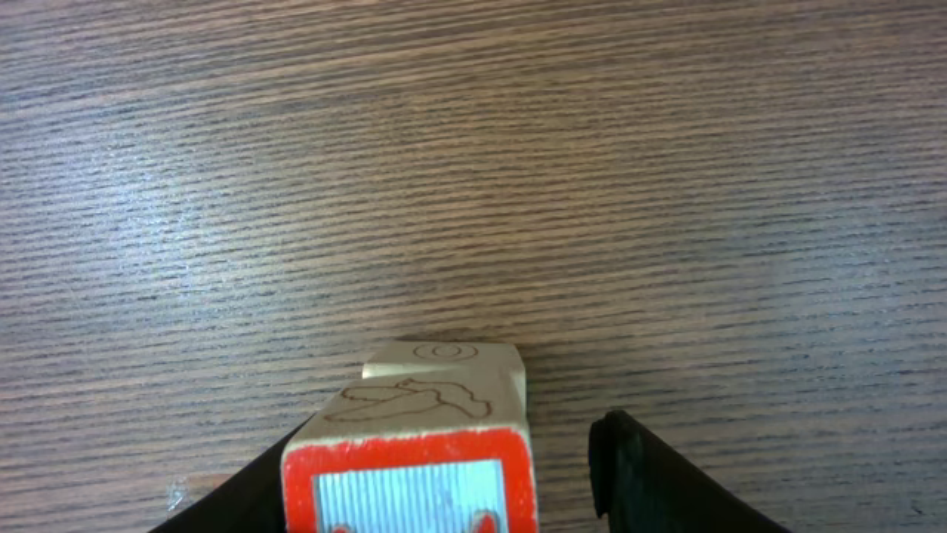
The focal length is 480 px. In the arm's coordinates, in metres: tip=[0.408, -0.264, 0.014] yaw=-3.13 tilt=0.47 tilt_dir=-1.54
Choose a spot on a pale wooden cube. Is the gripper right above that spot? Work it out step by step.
Pale wooden cube: pixel (409, 356)
Where the gripper would land: (472, 437)
Gap right in the picture ~ -0.013 m
Gap up in the picture ~ 0.015 m
Picture right, in the arm's axes = (cos(yaw), sin(yaw)) = (cos(-3.13), sin(-3.13)) = (-1.000, -0.012)
Picture up, in the arm's axes = (-sin(yaw), cos(yaw)) = (0.012, -1.000)
Move = gap right * picture right + gap up * picture up = -0.013 * (-1.000, -0.012) + 0.015 * (0.012, -1.000) = (0.013, -0.015) m
New position = tip + move = (0.408, -0.264) + (0.013, -0.015) = (0.421, -0.279) m
Length of the move = sqrt(0.013**2 + (-0.015)**2) = 0.01985 m
Lined up (within 0.02 m)? 0.01985 < 0.02, so yes
